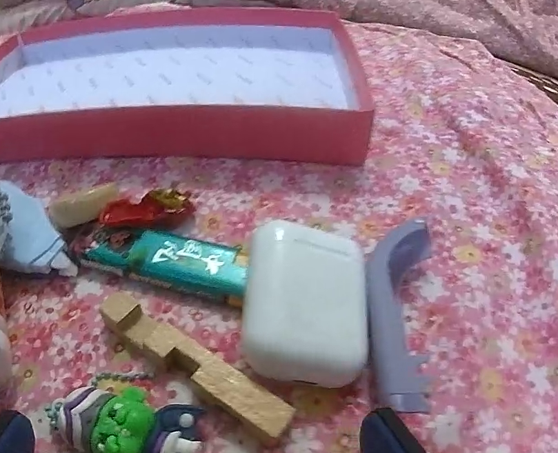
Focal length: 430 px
The notched wooden block at pixel x=198, y=376 — depth (m)? -> about 0.121 m
Where along the depth axis is point x=407, y=187, counting from the camera (m)? -> about 0.204 m
Guess how far point x=520, y=196 is from the lens. (in m) -> about 0.187 m
More than 0.41 m between the camera and point x=519, y=58? (yes/no) -> yes
what is distance of point x=473, y=253 to the camera
(in m) -> about 0.177 m
Please tell me whether point x=340, y=229 or point x=392, y=85 is farther from the camera. -> point x=392, y=85
Point x=110, y=54 is how far from the camera (m)? -> about 0.319 m
How far off is point x=407, y=187 from the notched wooden block at pixel x=198, y=376 (m)? -> about 0.137 m
